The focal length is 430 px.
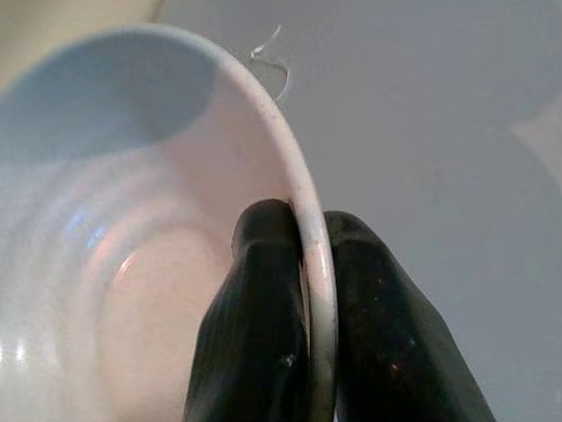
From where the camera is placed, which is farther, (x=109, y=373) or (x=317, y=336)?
(x=109, y=373)

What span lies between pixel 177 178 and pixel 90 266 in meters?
0.050

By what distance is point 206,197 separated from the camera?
0.453ft

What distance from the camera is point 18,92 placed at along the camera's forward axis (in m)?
0.134

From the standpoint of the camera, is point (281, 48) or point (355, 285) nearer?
point (355, 285)

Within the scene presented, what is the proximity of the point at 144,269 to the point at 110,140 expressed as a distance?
0.155 ft

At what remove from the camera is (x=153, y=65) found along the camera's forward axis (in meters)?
0.119

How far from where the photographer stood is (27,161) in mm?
149

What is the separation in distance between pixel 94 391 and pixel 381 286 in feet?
0.416

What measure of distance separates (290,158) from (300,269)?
2.1cm

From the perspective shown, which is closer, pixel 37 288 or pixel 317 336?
pixel 317 336

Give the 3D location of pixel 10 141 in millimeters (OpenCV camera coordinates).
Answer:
(-93, -24, 143)

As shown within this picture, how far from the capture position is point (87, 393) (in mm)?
150

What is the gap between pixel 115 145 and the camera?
148 mm

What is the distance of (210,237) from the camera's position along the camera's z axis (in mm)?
139

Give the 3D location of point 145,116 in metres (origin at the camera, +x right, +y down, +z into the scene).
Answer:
(-0.045, -0.031, 0.138)

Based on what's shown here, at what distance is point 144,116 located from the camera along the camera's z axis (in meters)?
0.138
